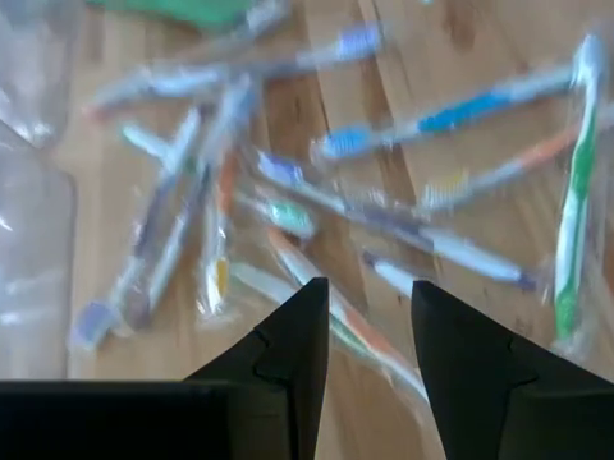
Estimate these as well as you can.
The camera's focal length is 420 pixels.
Which of the spot at (8, 198) and the spot at (587, 184) is the camera farther from?
Options: the spot at (8, 198) | the spot at (587, 184)

the spot at (8, 198)

Which of the spot at (205, 101) and the spot at (576, 229) is the camera farther from?
Options: the spot at (205, 101) | the spot at (576, 229)

the spot at (205, 101)

Which of the spot at (202, 132) and the spot at (466, 426) is the camera farther from?
Options: the spot at (466, 426) | the spot at (202, 132)

the spot at (202, 132)

I'd like the distance from the camera to the spot at (200, 178).
Options: 20.6 cm | 29.2 cm | 14.5 cm

29.2 cm

Roughly how far is the spot at (466, 426) from the spot at (202, 132) in the actual scene?
Options: 59.7 cm | 27.6 cm

27.6 cm

The spot at (8, 198) from the spot at (587, 184), distance?
Options: 42.3 cm | 88.3 cm

42.3 cm

